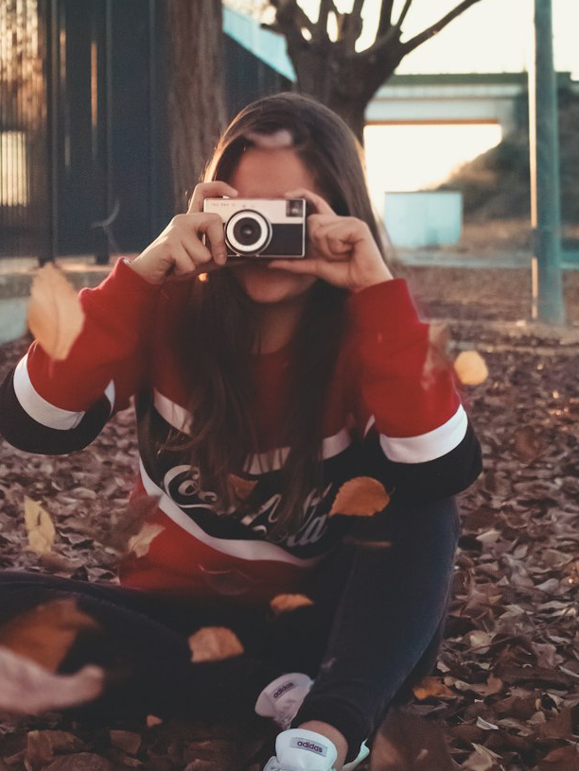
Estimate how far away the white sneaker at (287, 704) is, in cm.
238.7
